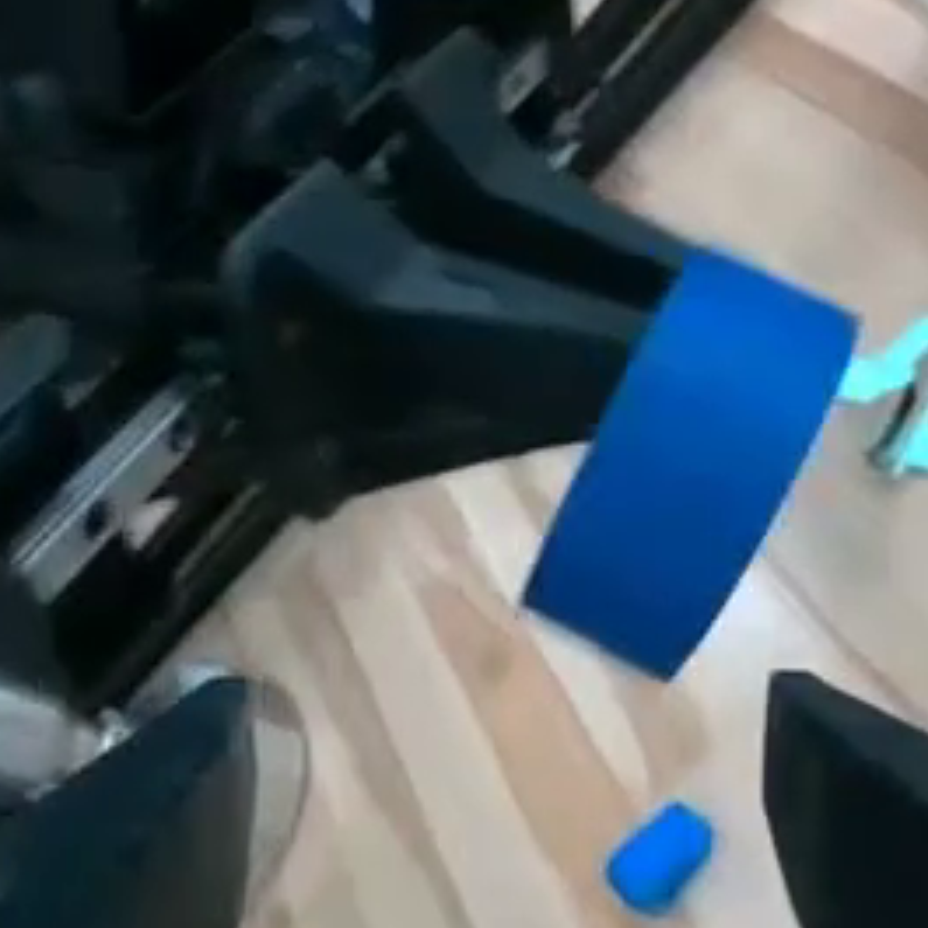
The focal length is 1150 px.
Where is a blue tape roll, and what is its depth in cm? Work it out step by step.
Pixel: (716, 414)
Edges: (599, 647), (780, 283)
Span in the image = sqrt((780 - 599)^2 + (647 - 283)^2) = 407 px
Actual span: about 5.5 cm
Depth = focal length * actual span / span in the image = 1150 * 5.5 / 407 = 15.5 cm
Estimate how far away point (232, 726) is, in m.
0.094
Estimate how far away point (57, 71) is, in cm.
17.7
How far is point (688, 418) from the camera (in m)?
0.145
